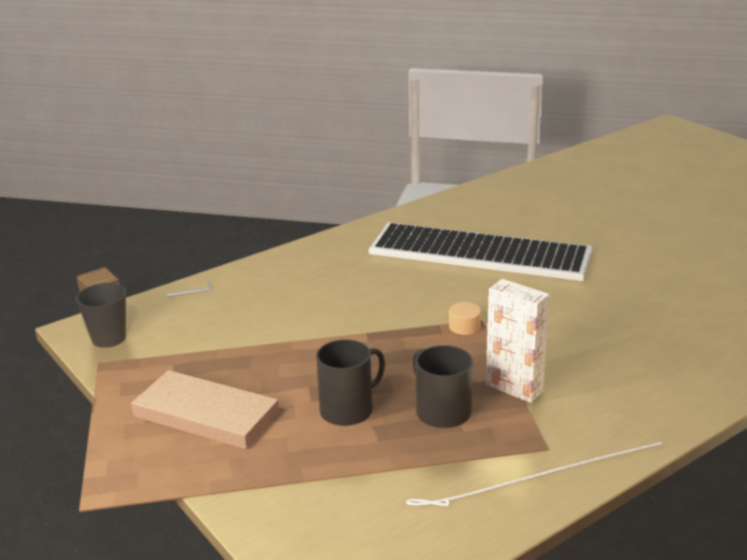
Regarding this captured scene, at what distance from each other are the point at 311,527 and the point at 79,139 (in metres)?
3.249

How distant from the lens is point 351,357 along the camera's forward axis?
1589 mm

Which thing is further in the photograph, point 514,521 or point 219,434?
point 219,434

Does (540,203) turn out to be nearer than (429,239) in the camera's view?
No

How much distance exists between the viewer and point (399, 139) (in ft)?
12.848

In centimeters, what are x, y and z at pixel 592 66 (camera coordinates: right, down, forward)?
(78.5, -76.5, 360.7)

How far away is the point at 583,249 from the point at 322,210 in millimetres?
2227

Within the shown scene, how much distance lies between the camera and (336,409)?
5.065ft

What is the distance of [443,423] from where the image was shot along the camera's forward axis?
5.056 feet

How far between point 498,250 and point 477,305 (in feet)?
0.664

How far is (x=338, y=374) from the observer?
1511mm

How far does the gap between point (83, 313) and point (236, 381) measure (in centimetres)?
30.4

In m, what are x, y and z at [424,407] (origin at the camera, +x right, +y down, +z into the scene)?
(0.078, 0.195, 1.543)

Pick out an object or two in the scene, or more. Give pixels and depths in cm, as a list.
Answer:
- cylinder (464,318): 176.2 cm

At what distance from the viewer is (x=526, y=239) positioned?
2066mm

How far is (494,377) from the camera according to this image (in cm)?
162.4

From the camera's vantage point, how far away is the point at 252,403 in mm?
1569

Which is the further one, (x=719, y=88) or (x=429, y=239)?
(x=719, y=88)
